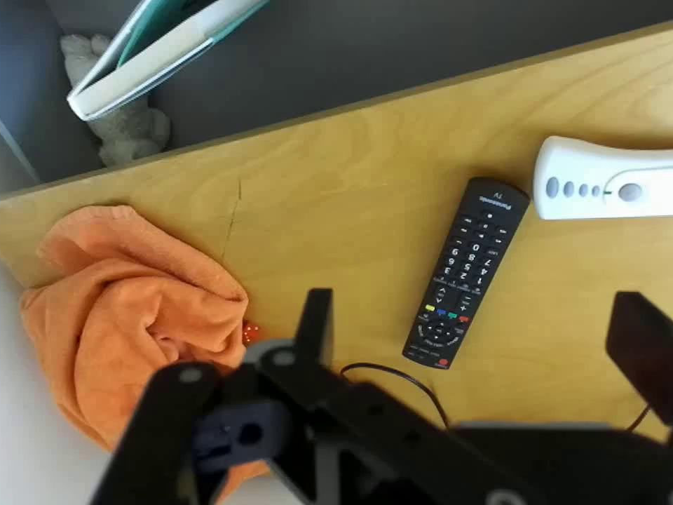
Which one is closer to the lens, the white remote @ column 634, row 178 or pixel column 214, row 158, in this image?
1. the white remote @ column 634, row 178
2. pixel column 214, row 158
1

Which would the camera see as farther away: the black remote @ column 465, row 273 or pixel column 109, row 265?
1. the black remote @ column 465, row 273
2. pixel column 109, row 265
2

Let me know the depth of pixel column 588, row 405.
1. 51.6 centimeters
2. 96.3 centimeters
1

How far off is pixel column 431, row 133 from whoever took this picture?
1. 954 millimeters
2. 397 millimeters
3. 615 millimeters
2

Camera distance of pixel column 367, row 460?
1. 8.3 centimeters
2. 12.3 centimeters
1

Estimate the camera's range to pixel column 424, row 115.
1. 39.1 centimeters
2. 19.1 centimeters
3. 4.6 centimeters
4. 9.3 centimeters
1

